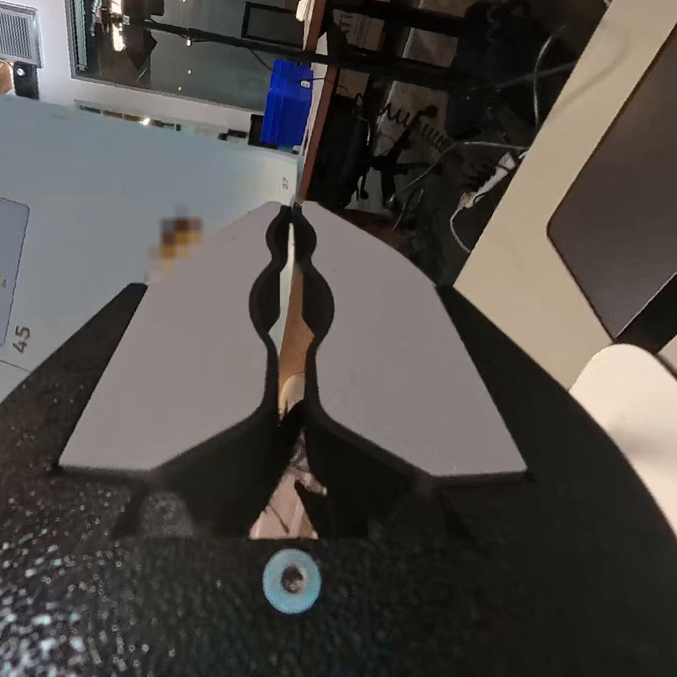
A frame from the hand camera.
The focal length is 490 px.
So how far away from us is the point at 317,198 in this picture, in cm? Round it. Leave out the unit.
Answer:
168
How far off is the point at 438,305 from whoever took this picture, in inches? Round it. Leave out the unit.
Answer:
4
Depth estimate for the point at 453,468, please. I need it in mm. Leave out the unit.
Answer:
71
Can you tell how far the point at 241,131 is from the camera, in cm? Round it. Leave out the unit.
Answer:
357
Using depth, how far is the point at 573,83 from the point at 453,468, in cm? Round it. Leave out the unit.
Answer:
33
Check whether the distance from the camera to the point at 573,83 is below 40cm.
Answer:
Yes.
